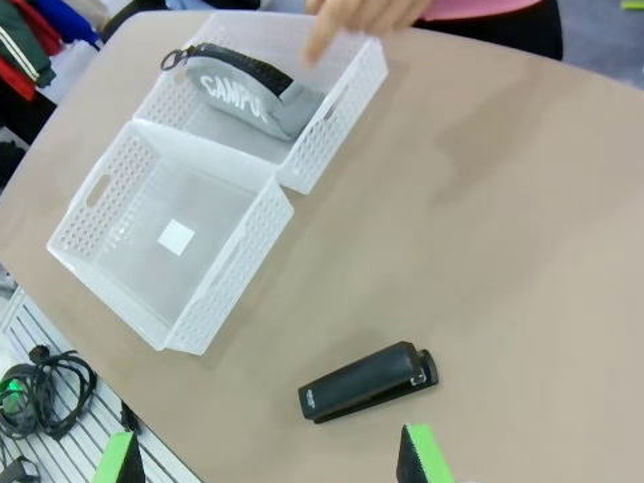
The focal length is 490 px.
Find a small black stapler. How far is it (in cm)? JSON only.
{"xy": [400, 370], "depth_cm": 36.8}
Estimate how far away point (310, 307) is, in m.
0.485
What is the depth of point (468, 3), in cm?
54.7
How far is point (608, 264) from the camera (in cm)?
35.3
